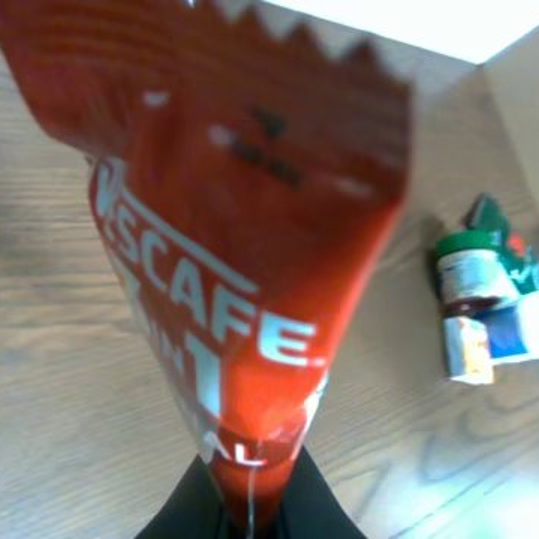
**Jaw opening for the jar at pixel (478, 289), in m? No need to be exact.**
Roughly 0.07 meters.

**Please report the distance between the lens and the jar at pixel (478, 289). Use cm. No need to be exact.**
About 56 centimeters.

